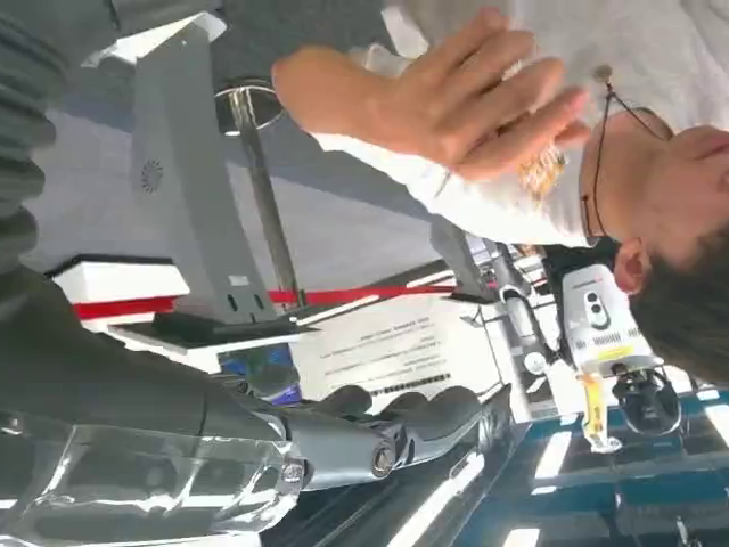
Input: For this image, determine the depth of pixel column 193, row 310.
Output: 132 cm.
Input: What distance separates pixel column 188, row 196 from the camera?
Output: 137 cm.
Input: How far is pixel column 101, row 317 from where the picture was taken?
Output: 129 cm.
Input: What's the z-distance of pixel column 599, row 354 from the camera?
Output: 172 cm.
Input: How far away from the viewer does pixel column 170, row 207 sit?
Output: 138 cm.
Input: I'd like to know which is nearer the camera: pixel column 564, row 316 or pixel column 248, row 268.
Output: Pixel column 248, row 268.
